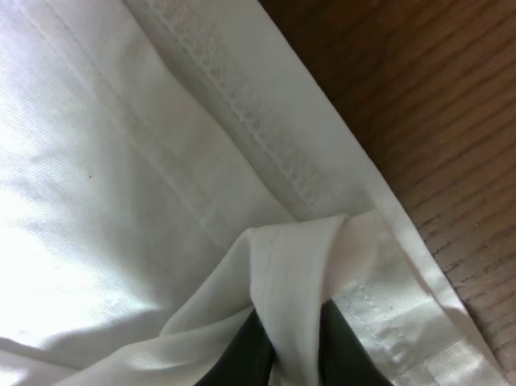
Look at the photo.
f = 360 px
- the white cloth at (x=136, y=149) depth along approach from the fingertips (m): 0.010
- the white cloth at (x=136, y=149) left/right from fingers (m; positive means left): 0.038
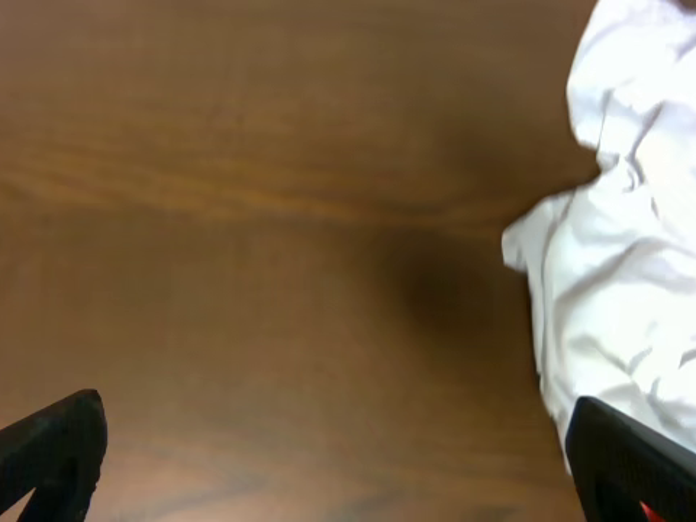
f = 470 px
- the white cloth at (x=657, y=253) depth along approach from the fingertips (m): 0.221
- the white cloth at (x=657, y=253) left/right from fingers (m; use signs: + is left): -0.217
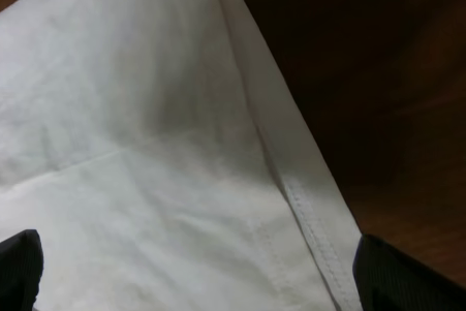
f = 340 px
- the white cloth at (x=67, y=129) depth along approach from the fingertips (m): 0.086
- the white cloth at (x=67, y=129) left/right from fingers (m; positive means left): 0.068
